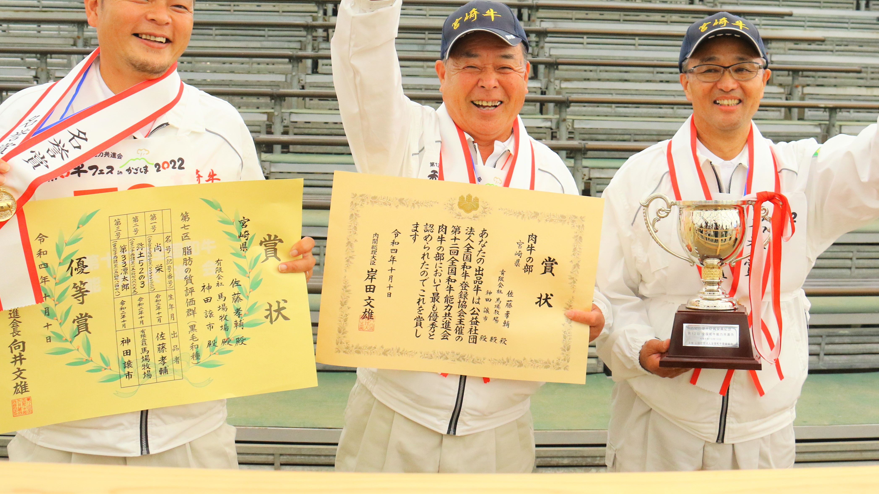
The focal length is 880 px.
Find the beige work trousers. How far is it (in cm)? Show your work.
Pixel: (169, 458)
Edges: (9, 456), (235, 452)
Size in pixels = sqrt((235 - 9)**2 + (456 - 452)**2) = 226 px
Real size ~ 35.7 cm
Distance from the camera = focal length * real size / size in pixels = 880 * 35.7 / 226 = 139.0 cm
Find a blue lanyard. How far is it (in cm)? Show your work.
Pixel: (67, 103)
Edges: (42, 132), (92, 65)
Size in pixels = sqrt((92 - 42)**2 + (132 - 65)**2) = 84 px
Real size ~ 13.4 cm
Distance from the camera = focal length * real size / size in pixels = 880 * 13.4 / 84 = 140.4 cm
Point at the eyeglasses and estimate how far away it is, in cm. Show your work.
Pixel: (732, 69)
Edges: (685, 73), (763, 69)
Size in pixels = sqrt((763 - 685)**2 + (73 - 69)**2) = 78 px
Real size ~ 14.9 cm
Distance from the camera = focal length * real size / size in pixels = 880 * 14.9 / 78 = 168.1 cm
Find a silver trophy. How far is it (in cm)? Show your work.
Pixel: (705, 242)
Edges: (688, 200), (732, 311)
Size in pixels = sqrt((732 - 688)**2 + (311 - 200)**2) = 119 px
Real size ~ 20.7 cm
Distance from the camera = focal length * real size / size in pixels = 880 * 20.7 / 119 = 153.1 cm
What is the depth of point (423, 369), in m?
1.50
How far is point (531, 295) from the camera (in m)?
1.55
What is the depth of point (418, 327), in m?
1.53
